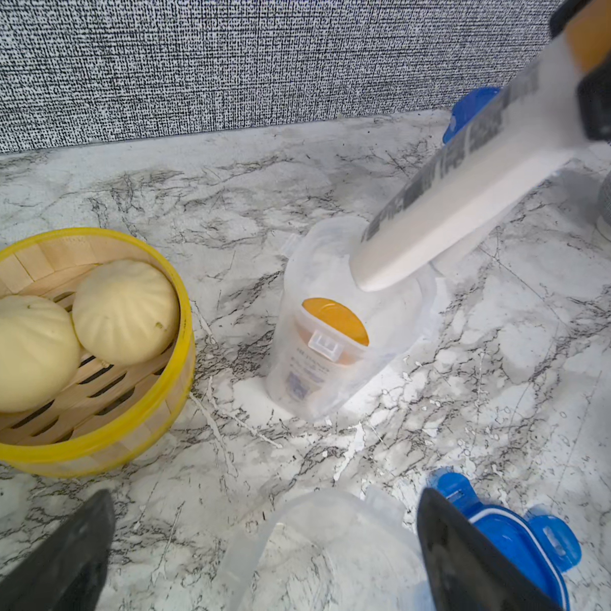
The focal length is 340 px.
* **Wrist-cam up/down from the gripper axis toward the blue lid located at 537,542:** Down
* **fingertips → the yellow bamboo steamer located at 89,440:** 0.137 metres
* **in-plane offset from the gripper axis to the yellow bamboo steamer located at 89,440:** Left by 0.095 metres, then down by 0.060 metres
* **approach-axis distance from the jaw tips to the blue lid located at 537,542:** 0.084 metres
